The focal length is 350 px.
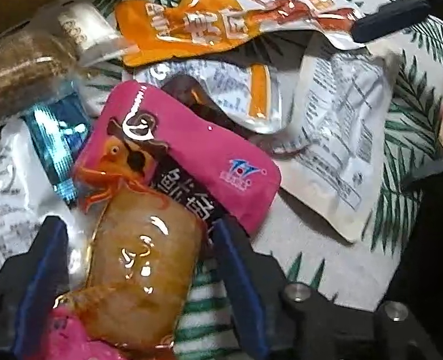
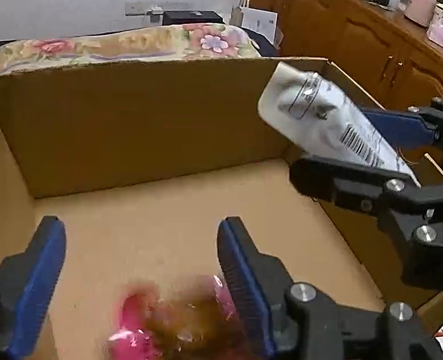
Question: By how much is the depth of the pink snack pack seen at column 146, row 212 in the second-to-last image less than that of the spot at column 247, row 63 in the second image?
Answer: 16.3 centimetres

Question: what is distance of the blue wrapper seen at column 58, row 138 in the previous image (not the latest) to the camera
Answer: approx. 12.9 centimetres

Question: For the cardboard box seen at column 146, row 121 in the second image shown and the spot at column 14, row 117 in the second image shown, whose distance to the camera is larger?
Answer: the cardboard box seen at column 146, row 121 in the second image shown

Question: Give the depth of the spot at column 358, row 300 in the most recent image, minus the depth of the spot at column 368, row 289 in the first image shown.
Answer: 13.2 centimetres

